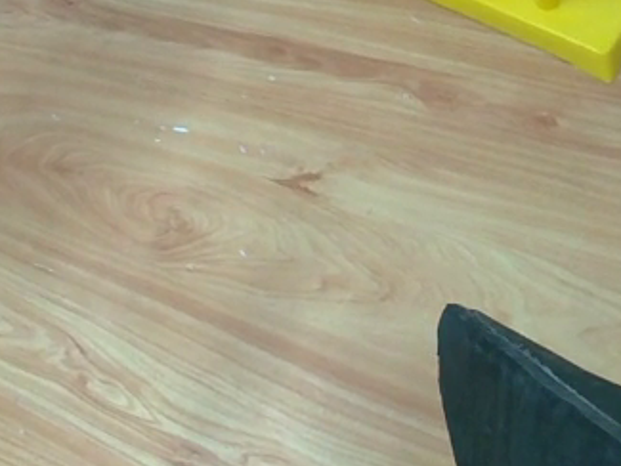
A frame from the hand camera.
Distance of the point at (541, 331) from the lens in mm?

It's roughly 349 mm from the lens.

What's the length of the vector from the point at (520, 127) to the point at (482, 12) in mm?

Straight line: 58 mm.

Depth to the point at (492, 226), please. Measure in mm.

It's 367 mm away.

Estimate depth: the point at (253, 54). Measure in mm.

Close to 426 mm.

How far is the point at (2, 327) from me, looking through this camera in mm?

Roughly 414 mm from the viewpoint.

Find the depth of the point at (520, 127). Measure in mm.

Its depth is about 378 mm.

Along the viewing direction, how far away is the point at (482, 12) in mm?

The camera is 391 mm from the point at (482, 12).

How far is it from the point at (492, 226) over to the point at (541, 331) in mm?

Straight line: 49 mm.

